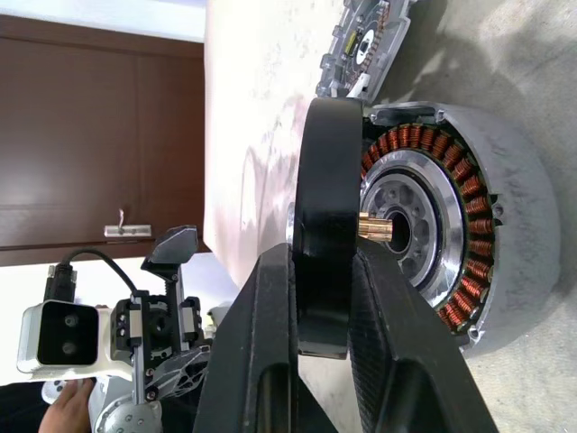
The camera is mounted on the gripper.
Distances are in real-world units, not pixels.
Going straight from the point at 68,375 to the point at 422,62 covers 27.5 cm.
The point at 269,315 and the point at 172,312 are 21.8 cm apart.
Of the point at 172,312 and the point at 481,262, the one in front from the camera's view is the point at 481,262.
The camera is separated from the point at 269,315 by 6.6 cm.
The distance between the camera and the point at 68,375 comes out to 22.9 cm.
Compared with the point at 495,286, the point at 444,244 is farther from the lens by 2.0 cm.
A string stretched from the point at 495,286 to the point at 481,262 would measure 0.9 cm.
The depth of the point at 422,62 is 15.7 cm.
